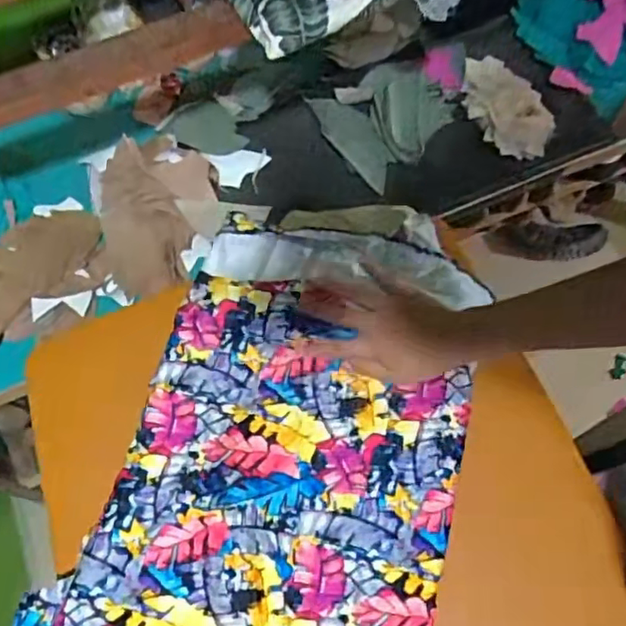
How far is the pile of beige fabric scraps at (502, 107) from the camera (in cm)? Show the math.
Endpoints: (464, 62), (552, 137)
Real size ≈ 15.1 cm
Apparent size = √((552 − 464)² + (137 − 62)²) = 116 px
Focal length ≈ 610 px
Depth = focal length × real size ÷ apparent size = 610 × 15.1 ÷ 116 = 79.4 cm
